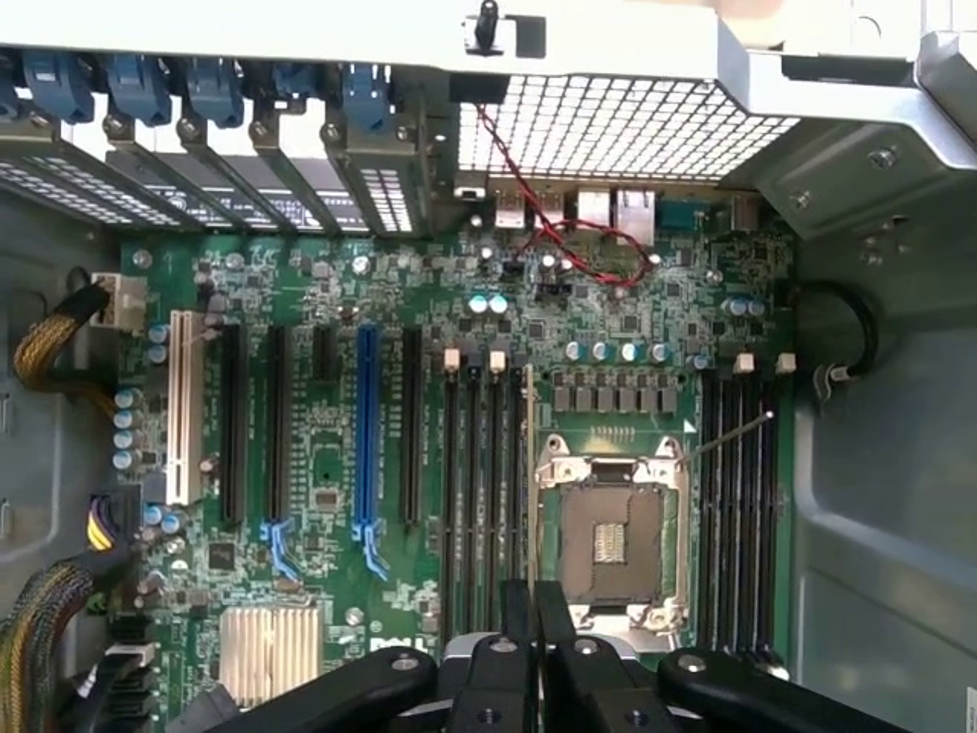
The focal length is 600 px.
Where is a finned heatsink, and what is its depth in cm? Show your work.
Location: (267, 649)
Opposite edges: (220, 655), (321, 655)
Span in pixels = 321 - 220 = 101 px
True span ~ 4.6 cm
Depth = focal length * true span / span in pixels = 600 * 4.6 / 101 = 27.3 cm
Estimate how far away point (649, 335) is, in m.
0.293
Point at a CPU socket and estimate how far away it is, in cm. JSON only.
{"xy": [609, 535], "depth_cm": 28.9}
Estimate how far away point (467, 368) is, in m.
0.279
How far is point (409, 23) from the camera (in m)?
0.134
